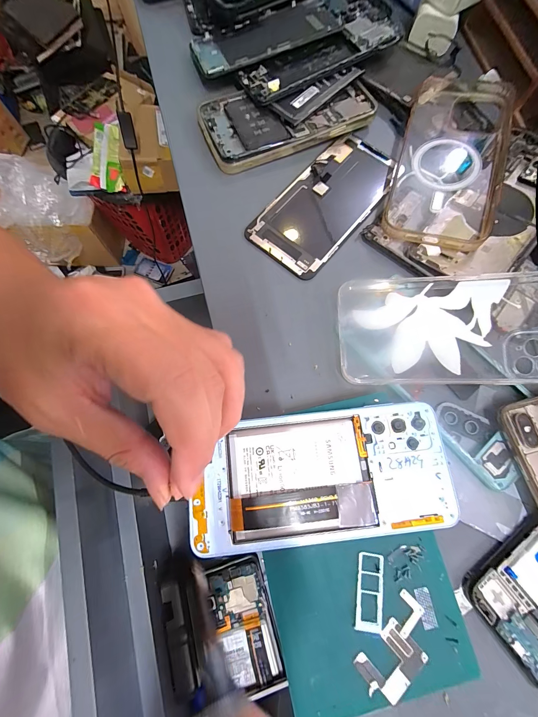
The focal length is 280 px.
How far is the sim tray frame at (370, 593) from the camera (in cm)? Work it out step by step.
Edge pixels: (372, 552), (367, 633)
Physical size across the view ~ 4.8 cm
Size in the image = sqrt((372 - 367)**2 + (633 - 552)**2) = 81 px
Depth = focal length * physical size / size in the image = 280 * 4.8 / 81 = 16.6 cm
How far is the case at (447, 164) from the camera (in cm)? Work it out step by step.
Edge pixels: (480, 79), (442, 250)
Physical size across the view ~ 15.5 cm
Size in the image = sqrt((480 - 442)**2 + (250 - 79)**2) = 175 px
Depth = focal length * physical size / size in the image = 280 * 15.5 / 175 = 24.8 cm
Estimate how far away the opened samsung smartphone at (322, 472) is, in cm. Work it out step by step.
Edge pixels: (188, 502), (448, 467)
Physical size across the view ~ 16.3 cm
Size in the image = sqrt((448 - 188)**2 + (502 - 467)**2) = 262 px
Depth = focal length * physical size / size in the image = 280 * 16.3 / 262 = 17.4 cm
